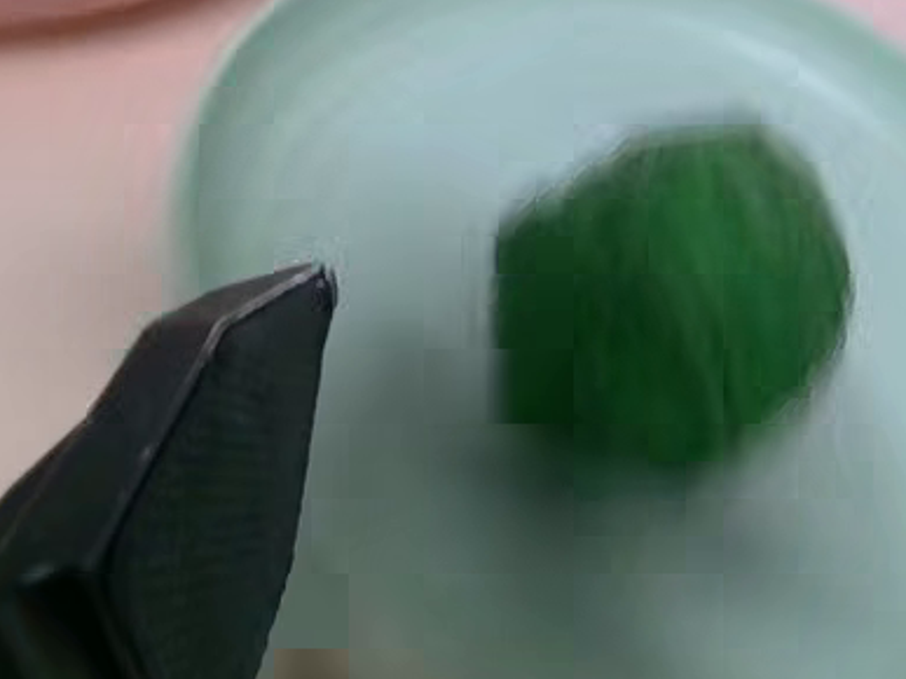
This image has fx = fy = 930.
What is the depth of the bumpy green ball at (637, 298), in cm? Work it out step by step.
True size ≈ 5.1 cm
Edge pixels: (495, 298), (850, 298)
Apparent size = 850 - 495 = 355 px
Distance from the camera = focal length * true size / apparent size = 930 * 5.1 / 355 = 13.4 cm
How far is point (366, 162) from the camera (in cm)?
17.6
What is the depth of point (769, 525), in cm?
15.0
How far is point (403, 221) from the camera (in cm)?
16.9
